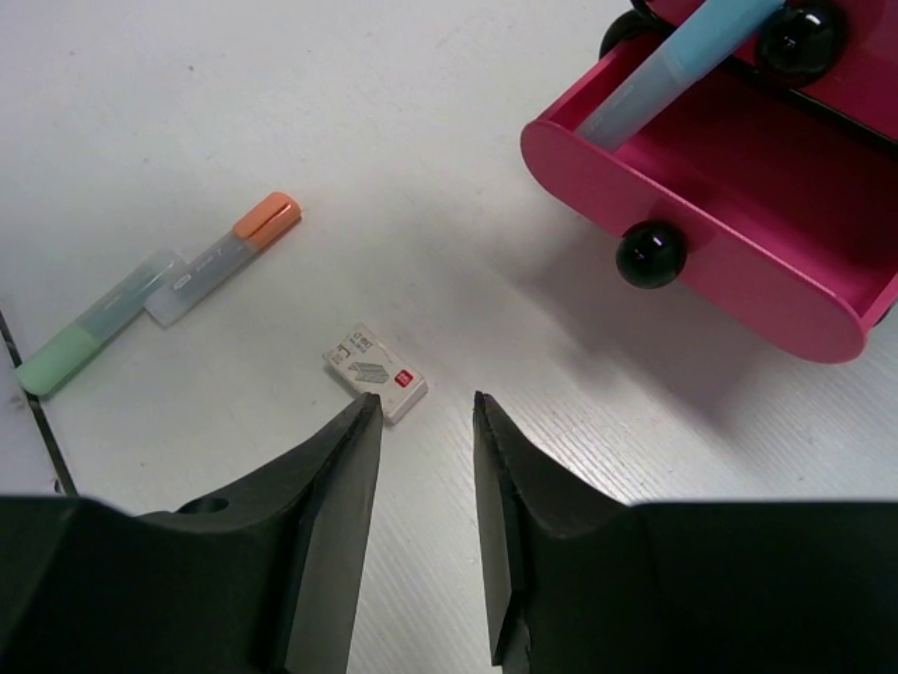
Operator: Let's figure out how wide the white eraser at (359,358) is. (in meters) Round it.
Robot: 0.03 meters.
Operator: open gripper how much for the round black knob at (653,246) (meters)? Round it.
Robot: 0.03 meters.
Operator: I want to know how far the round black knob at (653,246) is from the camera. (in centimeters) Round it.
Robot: 24 centimeters.
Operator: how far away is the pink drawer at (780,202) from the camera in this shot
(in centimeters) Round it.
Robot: 27 centimeters.
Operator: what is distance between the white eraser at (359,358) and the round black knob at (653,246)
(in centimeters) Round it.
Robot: 17 centimeters.
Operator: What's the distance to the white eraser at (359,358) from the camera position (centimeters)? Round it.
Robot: 31 centimeters.
